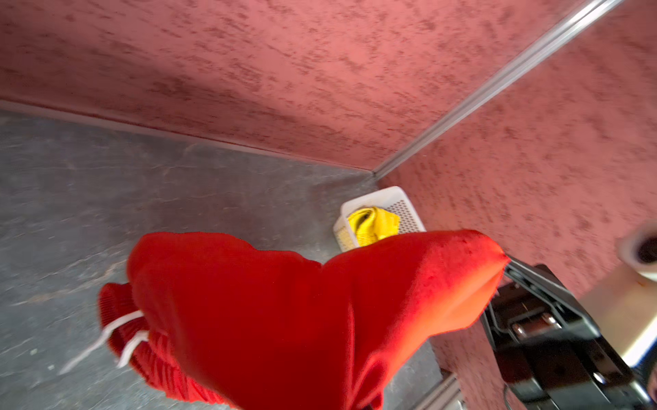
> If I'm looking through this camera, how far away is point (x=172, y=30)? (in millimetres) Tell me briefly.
Point (x=172, y=30) lies at roughly 379 millimetres from the camera.
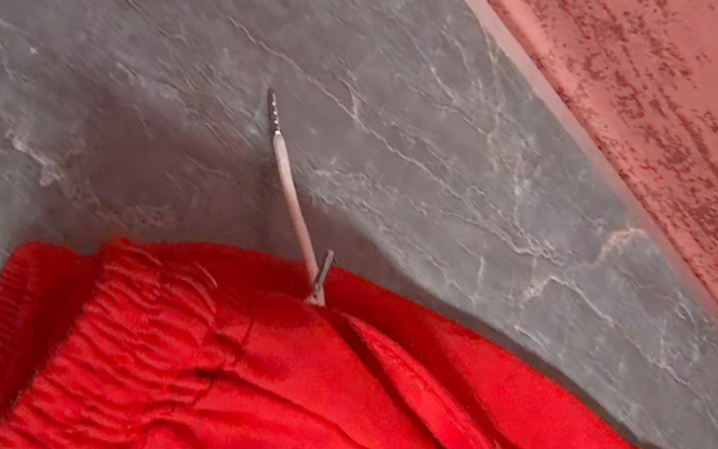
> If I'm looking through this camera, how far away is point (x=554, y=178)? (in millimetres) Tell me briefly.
Point (x=554, y=178) lies at roughly 373 millimetres from the camera.
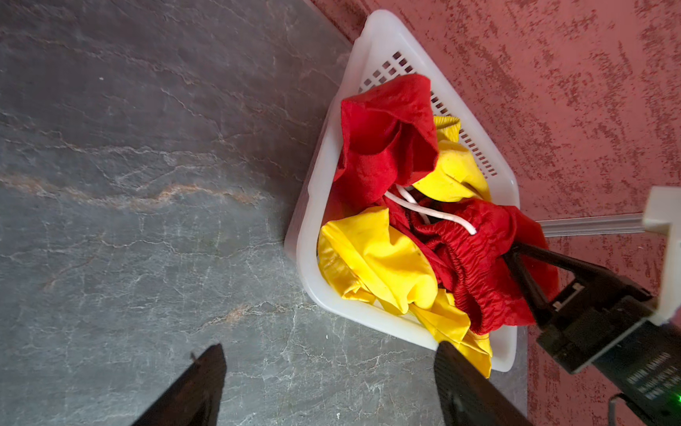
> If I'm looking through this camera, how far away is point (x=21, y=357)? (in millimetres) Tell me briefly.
Point (x=21, y=357) lies at roughly 153 millimetres from the camera.
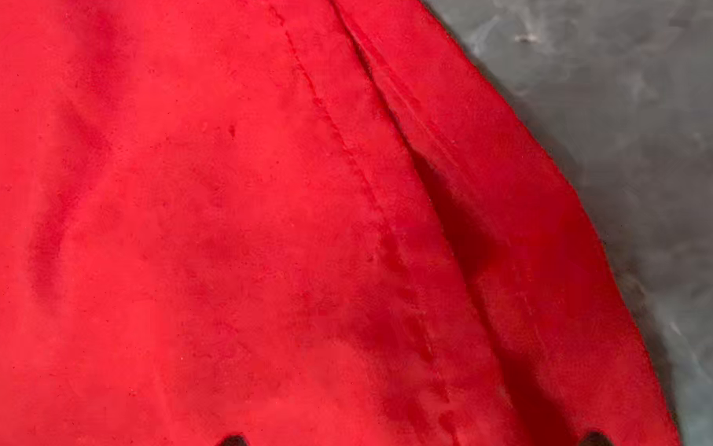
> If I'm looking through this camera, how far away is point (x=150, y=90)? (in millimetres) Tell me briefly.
Point (x=150, y=90) lies at roughly 179 millimetres from the camera.
